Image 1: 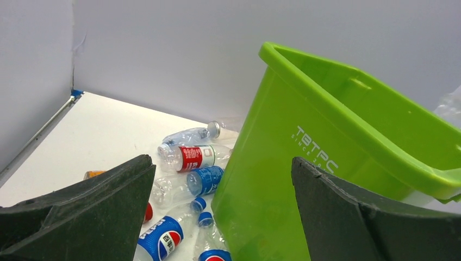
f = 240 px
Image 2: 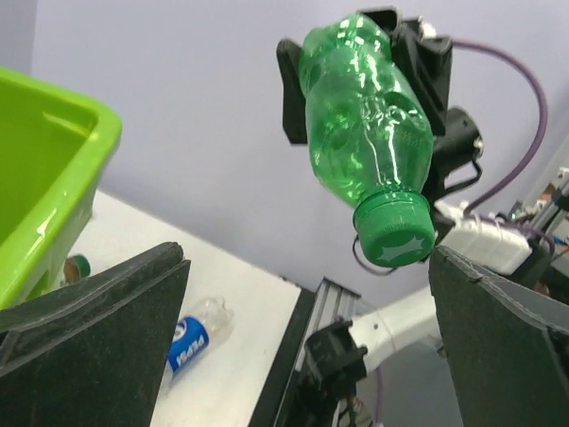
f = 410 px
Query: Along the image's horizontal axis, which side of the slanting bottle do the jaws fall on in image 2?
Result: Left
